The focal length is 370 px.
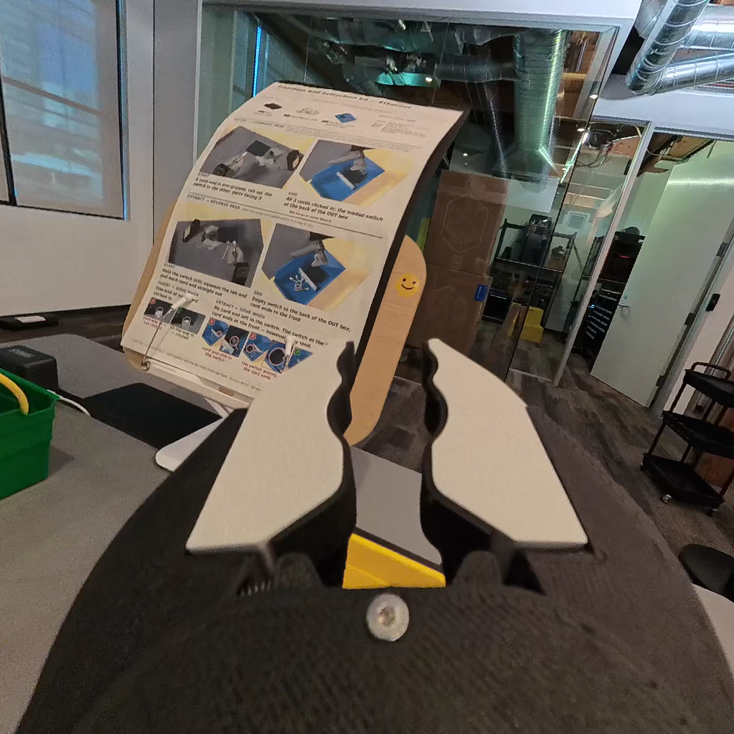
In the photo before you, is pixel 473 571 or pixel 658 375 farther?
pixel 658 375

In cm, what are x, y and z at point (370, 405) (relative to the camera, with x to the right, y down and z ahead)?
(0.6, 3.9, 36.8)

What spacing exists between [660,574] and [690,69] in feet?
12.405

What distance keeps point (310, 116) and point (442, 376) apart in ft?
1.602

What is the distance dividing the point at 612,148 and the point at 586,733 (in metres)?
4.266

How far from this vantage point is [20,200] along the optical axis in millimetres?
2530

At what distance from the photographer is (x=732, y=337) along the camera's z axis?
331.9 centimetres

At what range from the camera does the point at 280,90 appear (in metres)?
0.512

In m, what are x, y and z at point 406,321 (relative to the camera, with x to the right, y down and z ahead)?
(0.042, -0.046, 0.366)

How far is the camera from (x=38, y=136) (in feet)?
8.265

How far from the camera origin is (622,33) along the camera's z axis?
76.77 inches

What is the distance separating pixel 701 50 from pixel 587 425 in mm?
2712

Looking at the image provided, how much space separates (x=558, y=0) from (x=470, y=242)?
4.616 feet

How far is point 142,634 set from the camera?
0.180 ft

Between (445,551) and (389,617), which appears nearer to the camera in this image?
(389,617)

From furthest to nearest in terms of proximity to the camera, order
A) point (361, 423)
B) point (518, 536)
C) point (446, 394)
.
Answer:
1. point (361, 423)
2. point (446, 394)
3. point (518, 536)

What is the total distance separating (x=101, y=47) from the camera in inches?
104.79

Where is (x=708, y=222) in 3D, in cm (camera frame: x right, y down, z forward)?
(311.0, -131.4, 307.5)

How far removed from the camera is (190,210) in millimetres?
454

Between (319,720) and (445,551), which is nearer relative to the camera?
(319,720)

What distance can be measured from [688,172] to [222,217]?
444.3 cm

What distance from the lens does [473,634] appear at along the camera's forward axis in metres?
0.048

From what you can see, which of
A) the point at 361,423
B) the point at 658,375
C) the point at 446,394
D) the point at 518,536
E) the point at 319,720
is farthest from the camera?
the point at 658,375
